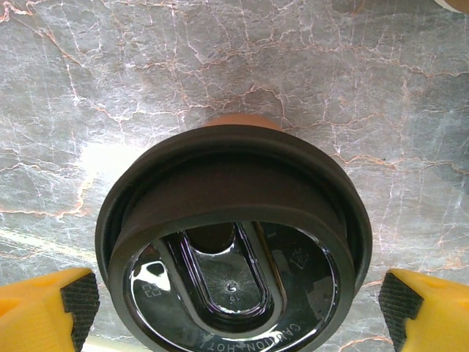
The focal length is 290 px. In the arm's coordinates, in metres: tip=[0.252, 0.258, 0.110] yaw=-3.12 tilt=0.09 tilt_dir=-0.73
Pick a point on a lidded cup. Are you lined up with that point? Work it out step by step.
Lidded cup: at (234, 242)
Where the gripper would land: (238, 281)
Gap right in the picture ~ 0.000 m
Gap up in the picture ~ 0.022 m
Picture right, in the arm's axes = (cos(yaw), sin(yaw)) = (cos(-3.12), sin(-3.12)) = (-1.000, -0.022)
Picture up, in the arm's axes = (-sin(yaw), cos(yaw)) = (0.022, -1.000)
Move = gap right * picture right + gap up * picture up = 0.000 * (-1.000, -0.022) + 0.022 * (0.022, -1.000) = (0.000, -0.022) m
Goal = tip + move = (0.252, 0.258) + (0.000, -0.022) = (0.252, 0.236) m
Distance to move = sqrt(0.000**2 + (-0.022)**2) = 0.022 m
Lined up (within 0.02 m)? 0.022 >= 0.02, so no
